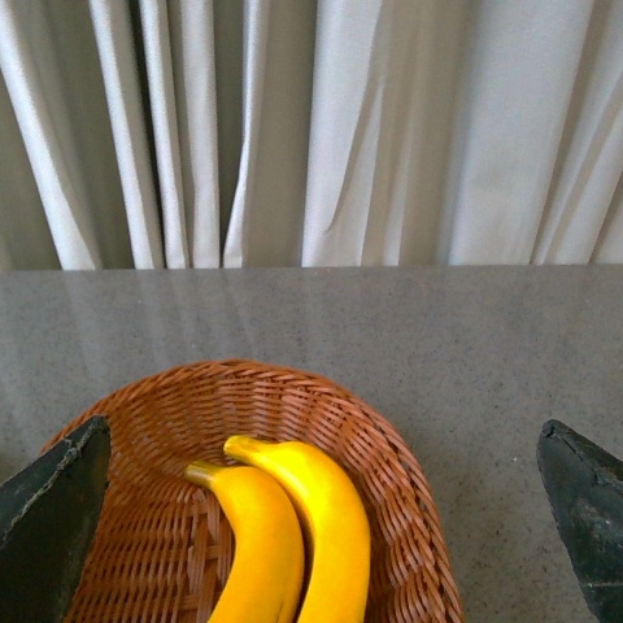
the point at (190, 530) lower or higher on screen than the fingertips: lower
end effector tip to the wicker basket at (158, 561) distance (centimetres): 26
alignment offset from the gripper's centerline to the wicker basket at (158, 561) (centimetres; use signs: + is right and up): (-8, -22)
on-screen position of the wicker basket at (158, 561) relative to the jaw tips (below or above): below
